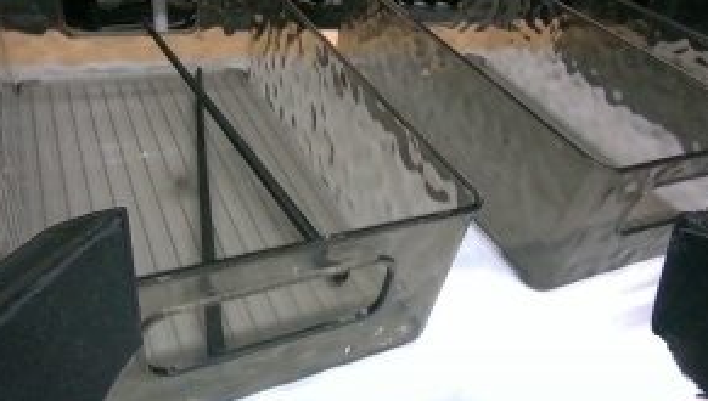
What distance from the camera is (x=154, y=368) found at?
0.161 meters

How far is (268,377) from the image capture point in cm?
19.2

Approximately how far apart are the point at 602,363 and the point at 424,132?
163mm

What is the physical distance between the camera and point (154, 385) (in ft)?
0.538

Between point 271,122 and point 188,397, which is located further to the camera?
point 271,122

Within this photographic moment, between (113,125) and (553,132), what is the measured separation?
0.245 meters

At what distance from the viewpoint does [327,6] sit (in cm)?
222.8

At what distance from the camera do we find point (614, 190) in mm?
229

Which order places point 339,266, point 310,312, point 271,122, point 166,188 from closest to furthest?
point 339,266
point 310,312
point 166,188
point 271,122

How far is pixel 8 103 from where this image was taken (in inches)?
10.54

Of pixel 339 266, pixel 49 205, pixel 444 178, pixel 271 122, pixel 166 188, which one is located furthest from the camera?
pixel 271 122

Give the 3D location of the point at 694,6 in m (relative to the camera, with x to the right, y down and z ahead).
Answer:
(0.342, -0.195, 0.535)

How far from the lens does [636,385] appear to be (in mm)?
231

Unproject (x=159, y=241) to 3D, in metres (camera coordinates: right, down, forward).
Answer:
(-0.091, 0.020, 0.246)

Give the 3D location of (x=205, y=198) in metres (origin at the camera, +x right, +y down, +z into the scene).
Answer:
(-0.077, -0.001, 0.272)

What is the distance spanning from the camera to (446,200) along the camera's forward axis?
20.5 cm

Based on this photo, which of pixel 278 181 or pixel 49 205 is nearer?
pixel 49 205

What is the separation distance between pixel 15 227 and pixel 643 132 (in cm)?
36.9

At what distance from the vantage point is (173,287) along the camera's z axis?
13.9 cm

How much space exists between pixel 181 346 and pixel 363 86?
13.9 centimetres

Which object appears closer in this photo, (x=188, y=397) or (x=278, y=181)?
(x=188, y=397)

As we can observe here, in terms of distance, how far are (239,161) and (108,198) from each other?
0.074m
